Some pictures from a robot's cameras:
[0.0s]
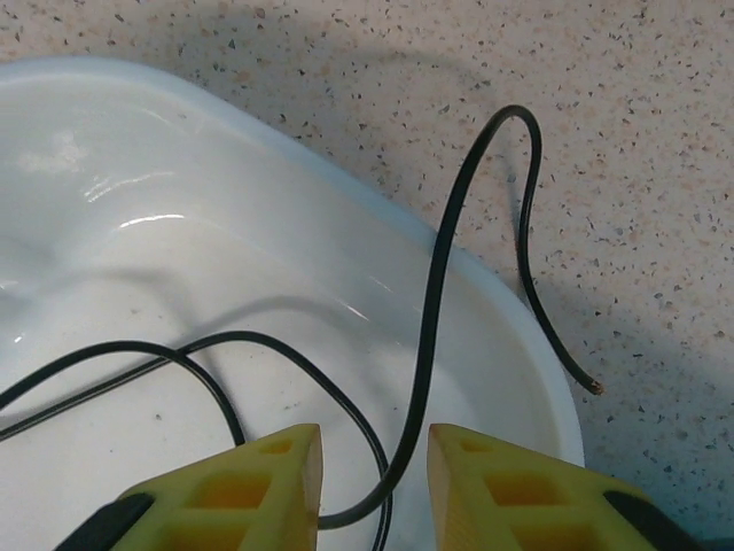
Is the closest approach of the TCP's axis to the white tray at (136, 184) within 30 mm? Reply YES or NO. NO.
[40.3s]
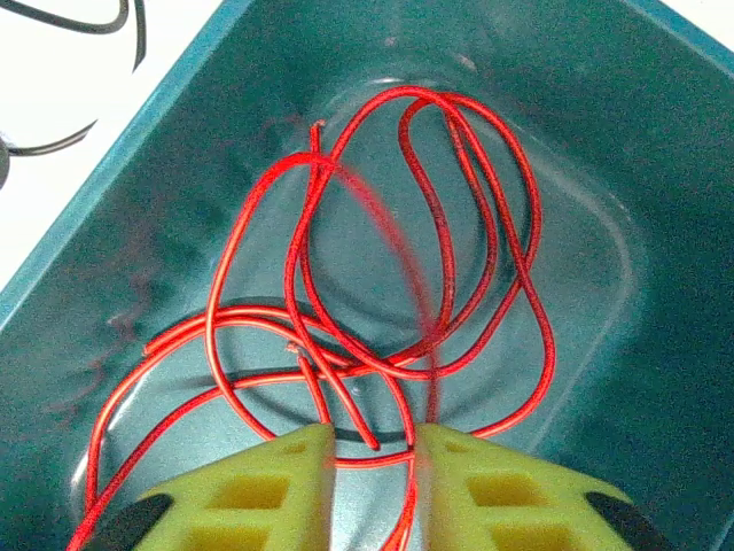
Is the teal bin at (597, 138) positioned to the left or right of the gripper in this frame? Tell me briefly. I'd say right.
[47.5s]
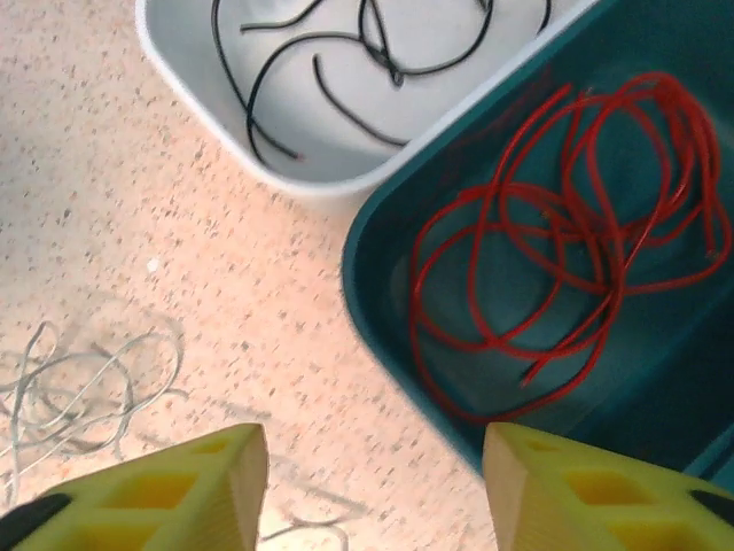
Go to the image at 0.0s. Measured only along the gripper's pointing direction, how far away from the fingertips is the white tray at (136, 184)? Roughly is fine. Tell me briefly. About 55 mm.
